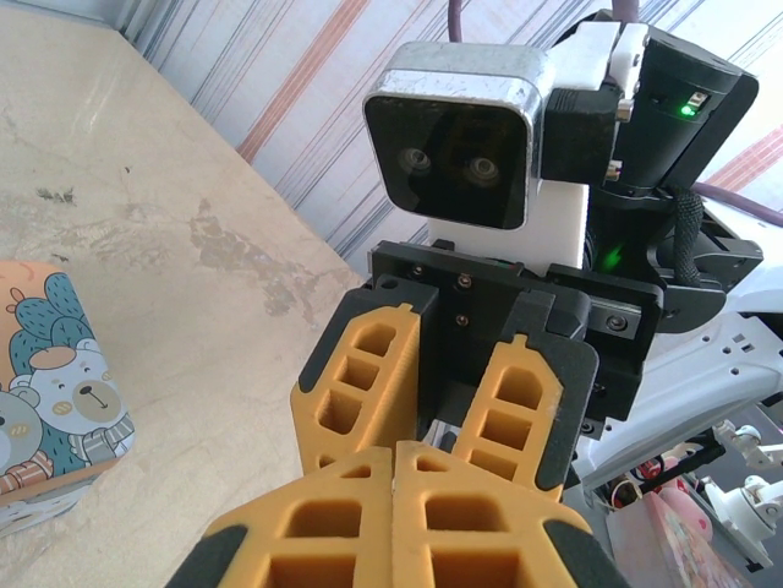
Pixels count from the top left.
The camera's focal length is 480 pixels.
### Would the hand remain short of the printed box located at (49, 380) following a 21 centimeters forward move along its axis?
no

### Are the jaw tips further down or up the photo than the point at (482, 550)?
In the photo, the jaw tips appear further up.

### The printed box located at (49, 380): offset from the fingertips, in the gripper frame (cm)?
In the end effector's own frame, reaching the printed box located at (49, 380) takes a move of 17.1 centimeters to the left, 7.2 centimeters down and 12.3 centimeters forward.

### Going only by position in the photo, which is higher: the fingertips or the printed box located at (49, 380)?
The printed box located at (49, 380) is higher in the photo.

